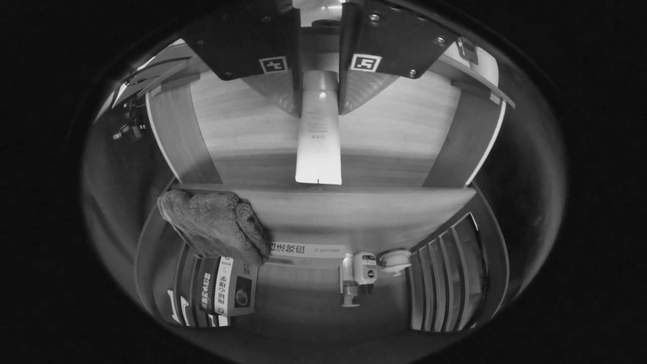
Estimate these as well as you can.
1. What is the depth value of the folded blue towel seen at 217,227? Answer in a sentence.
The depth is 16.7 centimeters.
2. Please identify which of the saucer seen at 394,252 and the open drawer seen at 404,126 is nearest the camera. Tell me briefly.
Looks like the open drawer.
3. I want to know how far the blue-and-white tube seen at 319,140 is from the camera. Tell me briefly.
Depth: 12.4 centimeters.
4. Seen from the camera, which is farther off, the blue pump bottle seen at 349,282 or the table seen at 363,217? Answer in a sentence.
The blue pump bottle, it's more distant.
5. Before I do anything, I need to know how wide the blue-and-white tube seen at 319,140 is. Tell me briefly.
About 3.2 centimeters.
